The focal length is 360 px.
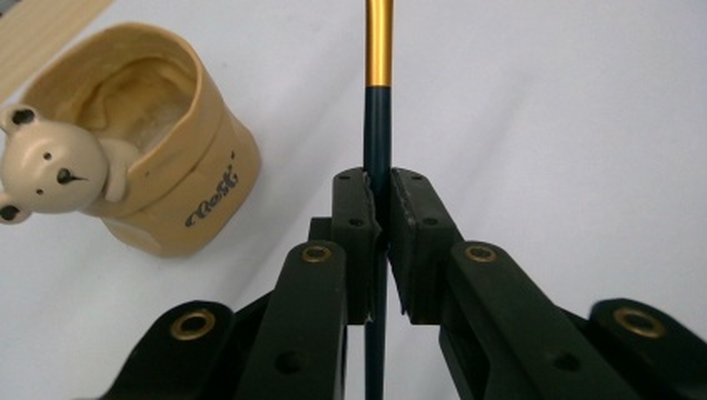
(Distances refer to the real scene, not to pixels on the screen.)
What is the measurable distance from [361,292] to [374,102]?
4.9cm

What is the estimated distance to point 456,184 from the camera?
18.9 cm

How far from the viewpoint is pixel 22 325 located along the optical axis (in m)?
0.183

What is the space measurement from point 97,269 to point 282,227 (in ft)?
0.339

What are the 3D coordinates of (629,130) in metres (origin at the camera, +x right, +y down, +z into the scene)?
(0.150, -0.037, 0.193)

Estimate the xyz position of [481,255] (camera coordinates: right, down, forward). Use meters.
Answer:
(0.027, 0.012, 0.074)

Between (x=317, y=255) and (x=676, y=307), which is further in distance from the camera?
(x=676, y=307)

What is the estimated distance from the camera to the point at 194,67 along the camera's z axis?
5.61 inches

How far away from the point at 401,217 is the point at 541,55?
18.4 centimetres

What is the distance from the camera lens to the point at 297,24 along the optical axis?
0.234 m

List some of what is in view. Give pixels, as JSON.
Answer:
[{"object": "shiny gold metallic band", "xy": [379, 50]}]

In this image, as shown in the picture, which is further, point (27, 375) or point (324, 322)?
point (27, 375)

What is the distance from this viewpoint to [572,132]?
0.195m

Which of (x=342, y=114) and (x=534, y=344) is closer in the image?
(x=534, y=344)

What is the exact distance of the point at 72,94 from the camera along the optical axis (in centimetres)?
15.1

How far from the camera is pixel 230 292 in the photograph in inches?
6.95

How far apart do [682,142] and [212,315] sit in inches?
9.50

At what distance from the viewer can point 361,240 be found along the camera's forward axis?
3.09 inches
